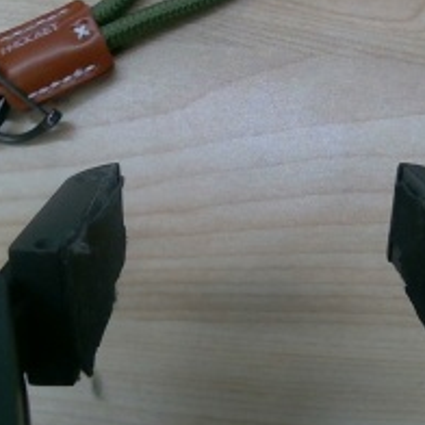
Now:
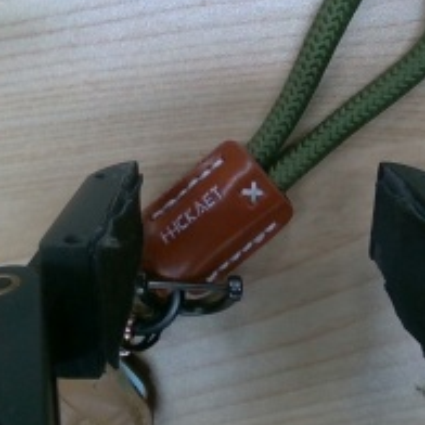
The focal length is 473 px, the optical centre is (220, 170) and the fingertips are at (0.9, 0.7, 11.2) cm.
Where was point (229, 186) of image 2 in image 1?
[64, 24]
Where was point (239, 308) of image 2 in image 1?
[57, 148]
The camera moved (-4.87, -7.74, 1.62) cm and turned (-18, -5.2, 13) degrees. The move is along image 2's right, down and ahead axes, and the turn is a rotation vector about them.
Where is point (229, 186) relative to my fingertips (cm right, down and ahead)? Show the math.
In image 1: (64, 24)
Lens distortion: small
Without the rotation = (64, 24) rotated by (18, 5.2, -13) degrees = (41, -112)
Shift in y = -112 − 186 = -298 px
Pixels from centre = -112 − 170 = -282 px
Depth = (focal length × move down − pixels from centre × move ahead) / shift = (473 × (-7.74) − (-282) × 1.62) / (-298) = (-3661.02 − (-456.84)) / (-298) = -3204.18 / (-298) = 10.8 cm
Right of the camera = (x − centre x) × depth / focal length = (229 − 220) × 10.8 / 473 = 0.2 cm
Down from the camera = (y − centre y) × depth / focal length = (186 − 170) × 10.8 / 473 = 0.4 cm
From the fingertips = (right, down, depth) − fingertips = (0.2, 0.4, 10.8) − (0.9, 0.7, 11.2) = (-0.7, -0.3, -0.4) cm
Between the fingers? yes
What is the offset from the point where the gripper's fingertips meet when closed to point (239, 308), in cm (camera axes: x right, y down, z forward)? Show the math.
In image 1: (57, 148)
Lens distortion: small
Without the rotation = (57, 148) rotated by (18, 5.2, -13) degrees = (78, 31)
Shift in y = 31 − 308 = -277 px
Pixels from centre = 31 − 170 = -139 px
Depth = (focal length × move down − pixels from centre × move ahead) / shift = (473 × (-7.74) − (-139) × 1.62) / (-277) = (-3661.02 − (-225.18)) / (-277) = -3435.84 / (-277) = 12.4 cm
Right of the camera = (x − centre x) × depth / focal length = (239 − 220) × 12.4 / 473 = 0.5 cm
Down from the camera = (y − centre y) × depth / focal length = (308 − 170) × 12.4 / 473 = 3.6 cm
From the fingertips = (right, down, depth) − fingertips = (0.5, 3.6, 12.4) − (0.9, 0.7, 11.2) = (-0.4, 2.9, 1.2) cm
Between the fingers? no
